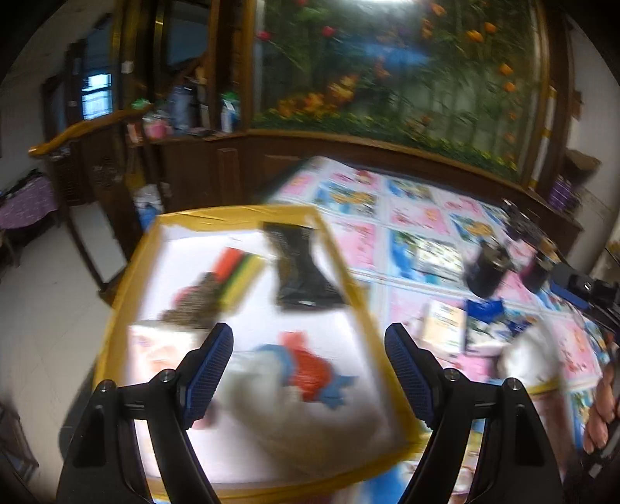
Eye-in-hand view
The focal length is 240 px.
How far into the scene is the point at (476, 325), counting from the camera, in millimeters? Around 210 mm
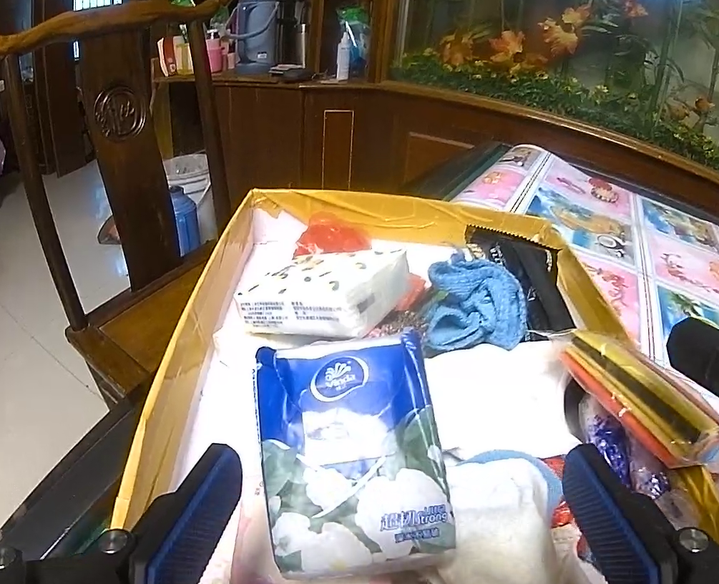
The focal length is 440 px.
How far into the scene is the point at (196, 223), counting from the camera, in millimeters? Around 1565 mm
